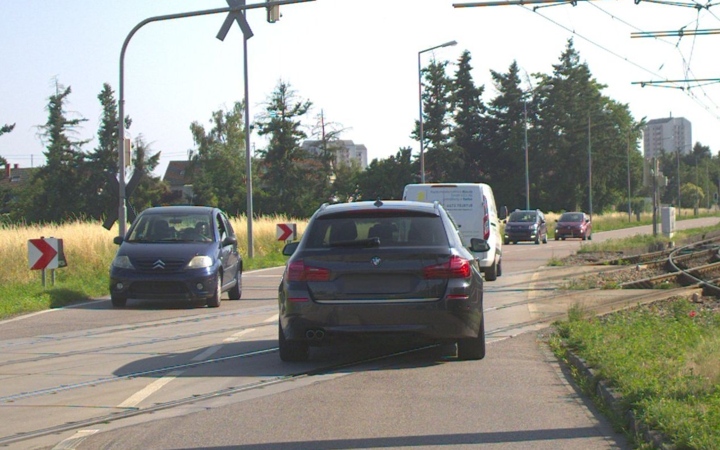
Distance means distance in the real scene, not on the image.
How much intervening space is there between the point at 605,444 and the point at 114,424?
10.4ft

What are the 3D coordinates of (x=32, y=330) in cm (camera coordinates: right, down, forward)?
(-390, 124, 2327)

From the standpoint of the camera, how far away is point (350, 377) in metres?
15.9

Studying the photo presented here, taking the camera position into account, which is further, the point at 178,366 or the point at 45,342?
the point at 45,342

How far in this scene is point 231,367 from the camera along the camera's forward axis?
17154 millimetres

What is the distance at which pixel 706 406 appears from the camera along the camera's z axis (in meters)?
12.3

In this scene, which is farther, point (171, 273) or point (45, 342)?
point (171, 273)

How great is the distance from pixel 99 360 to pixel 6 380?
84.3 inches

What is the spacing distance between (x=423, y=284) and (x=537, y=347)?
325 cm

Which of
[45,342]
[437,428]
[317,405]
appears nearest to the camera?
[437,428]

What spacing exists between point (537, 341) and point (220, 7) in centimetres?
1937

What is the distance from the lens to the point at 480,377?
15.9 metres

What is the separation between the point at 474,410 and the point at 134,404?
245cm

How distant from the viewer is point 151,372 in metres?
16.8

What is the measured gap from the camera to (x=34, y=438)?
38.8 feet

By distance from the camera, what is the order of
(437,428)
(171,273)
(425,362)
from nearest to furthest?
(437,428) < (425,362) < (171,273)

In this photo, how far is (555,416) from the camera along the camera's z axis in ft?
43.1

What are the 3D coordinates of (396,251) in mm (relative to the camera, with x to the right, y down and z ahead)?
(310, 223, 16530)

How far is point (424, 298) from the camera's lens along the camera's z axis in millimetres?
16562

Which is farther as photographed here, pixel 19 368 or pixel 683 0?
pixel 683 0

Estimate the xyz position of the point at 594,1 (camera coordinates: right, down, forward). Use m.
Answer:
(4.91, -4.65, 40.99)

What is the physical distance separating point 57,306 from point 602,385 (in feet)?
47.2

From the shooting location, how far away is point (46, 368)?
57.4 ft
